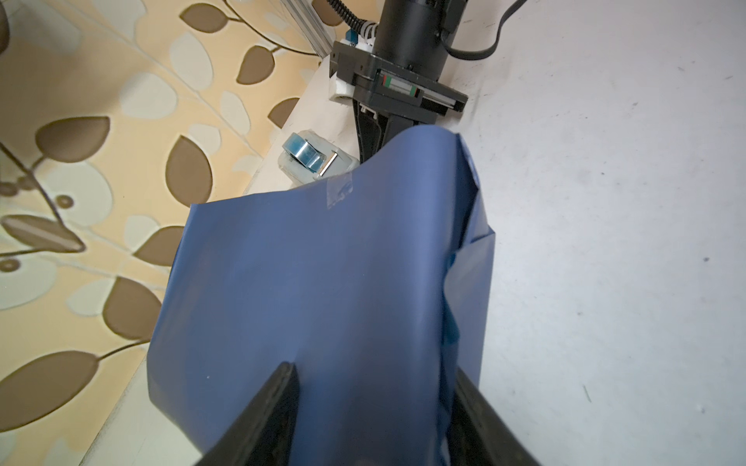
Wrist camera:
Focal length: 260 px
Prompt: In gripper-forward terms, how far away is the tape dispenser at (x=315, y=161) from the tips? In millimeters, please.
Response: 214mm

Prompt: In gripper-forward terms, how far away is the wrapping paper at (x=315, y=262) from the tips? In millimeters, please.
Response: 44mm

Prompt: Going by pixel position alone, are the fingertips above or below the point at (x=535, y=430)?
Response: above

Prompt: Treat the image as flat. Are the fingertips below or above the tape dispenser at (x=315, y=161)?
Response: below

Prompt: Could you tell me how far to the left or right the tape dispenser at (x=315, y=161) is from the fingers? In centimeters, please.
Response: left: 6cm

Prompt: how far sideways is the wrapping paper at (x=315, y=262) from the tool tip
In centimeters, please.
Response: left: 3cm

